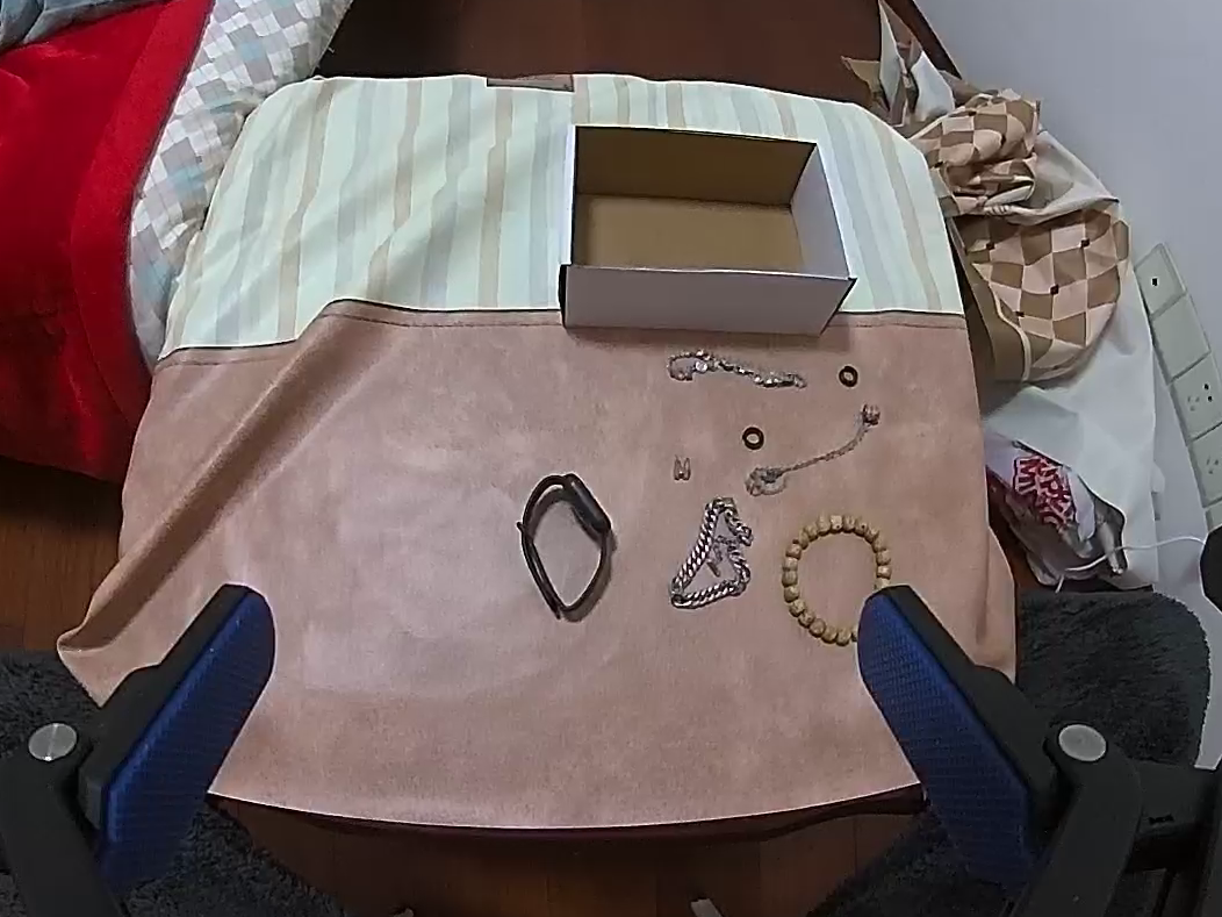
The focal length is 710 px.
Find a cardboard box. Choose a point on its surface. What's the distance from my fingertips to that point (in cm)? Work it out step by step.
Where the fingertips would meet: at (560, 568), depth ≈ 13.1 cm
Cardboard box: at (695, 230), depth ≈ 50.7 cm
Ahead = object depth - fingertip depth = 50.7 - 13.1 = 37.6 cm
Right of the fingertips ≈ 9.8 cm
Down from the fingertips ≈ -14.6 cm
Total distance = √(ahead² + right² + down²) = √(37.6² + 9.8² + (-14.6)²) = 41.5 cm
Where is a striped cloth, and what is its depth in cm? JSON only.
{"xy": [397, 193], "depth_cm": 51.5}
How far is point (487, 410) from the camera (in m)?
0.444
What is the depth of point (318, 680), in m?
0.366
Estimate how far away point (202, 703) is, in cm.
8.4
